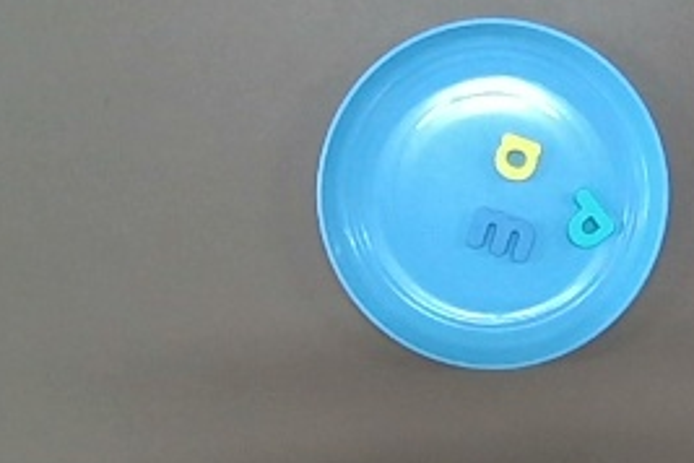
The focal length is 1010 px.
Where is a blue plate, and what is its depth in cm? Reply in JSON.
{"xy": [492, 180], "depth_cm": 58.3}
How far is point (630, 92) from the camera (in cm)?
55.2
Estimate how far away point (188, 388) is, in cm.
60.4
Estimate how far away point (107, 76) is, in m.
0.577
